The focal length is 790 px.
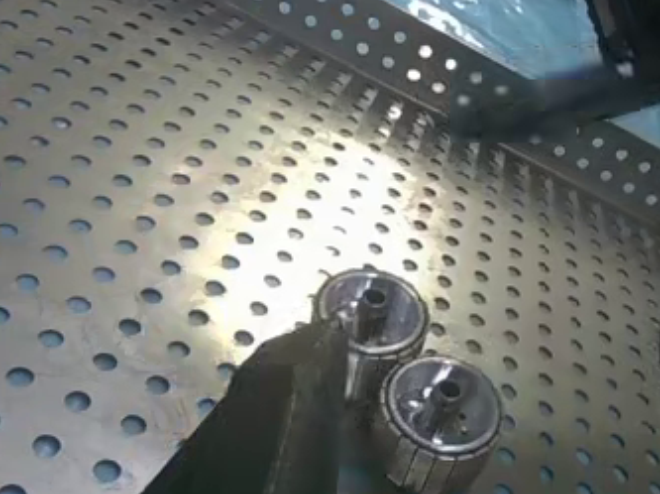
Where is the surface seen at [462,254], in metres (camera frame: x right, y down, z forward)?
(0.055, 0.004, 0.317)

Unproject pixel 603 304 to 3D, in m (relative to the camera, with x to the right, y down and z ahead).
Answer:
(0.120, 0.026, 0.333)

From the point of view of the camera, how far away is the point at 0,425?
187 millimetres

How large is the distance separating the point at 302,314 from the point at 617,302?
161 mm

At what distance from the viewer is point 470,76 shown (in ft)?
1.299

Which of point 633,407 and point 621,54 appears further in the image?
point 633,407

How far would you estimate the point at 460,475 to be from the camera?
208 mm

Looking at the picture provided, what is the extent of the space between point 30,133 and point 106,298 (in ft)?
0.240

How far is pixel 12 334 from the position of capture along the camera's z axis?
20.7 centimetres

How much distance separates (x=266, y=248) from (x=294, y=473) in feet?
0.652

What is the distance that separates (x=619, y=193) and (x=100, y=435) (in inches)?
12.34

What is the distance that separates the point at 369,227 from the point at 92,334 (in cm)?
12.3

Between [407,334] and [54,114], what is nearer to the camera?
[407,334]

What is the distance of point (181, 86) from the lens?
325 mm

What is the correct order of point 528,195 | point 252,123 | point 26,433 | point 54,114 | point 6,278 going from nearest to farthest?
point 26,433, point 6,278, point 54,114, point 252,123, point 528,195

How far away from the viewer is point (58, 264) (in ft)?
0.755

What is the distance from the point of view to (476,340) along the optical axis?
0.278 m

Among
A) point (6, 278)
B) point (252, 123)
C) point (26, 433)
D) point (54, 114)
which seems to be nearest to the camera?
point (26, 433)

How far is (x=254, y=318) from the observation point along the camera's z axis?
0.246 m

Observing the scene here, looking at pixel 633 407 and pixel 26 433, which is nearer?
pixel 26 433

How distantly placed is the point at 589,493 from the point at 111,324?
0.156 metres

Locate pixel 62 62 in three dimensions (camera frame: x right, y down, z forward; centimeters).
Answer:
(-9.8, -6.8, 30.4)

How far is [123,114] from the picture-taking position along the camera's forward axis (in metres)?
0.295
